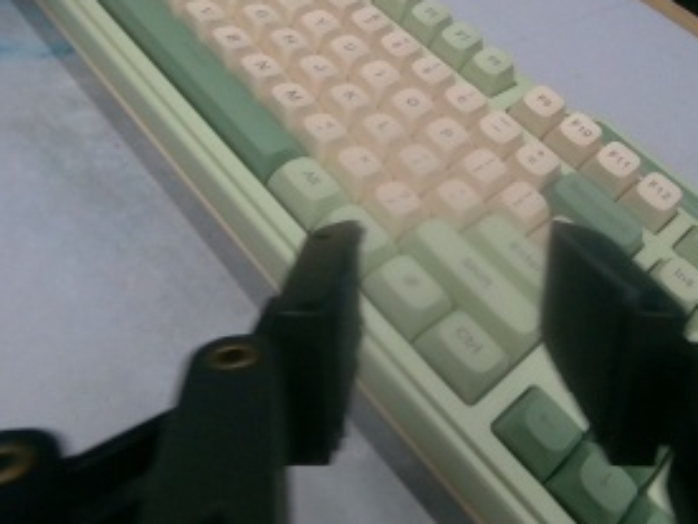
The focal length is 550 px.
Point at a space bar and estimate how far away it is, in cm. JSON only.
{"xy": [244, 122], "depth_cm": 18.2}
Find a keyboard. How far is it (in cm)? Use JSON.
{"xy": [330, 102], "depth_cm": 20.0}
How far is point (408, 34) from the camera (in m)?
0.229
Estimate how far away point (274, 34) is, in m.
0.213
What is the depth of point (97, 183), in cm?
18.6
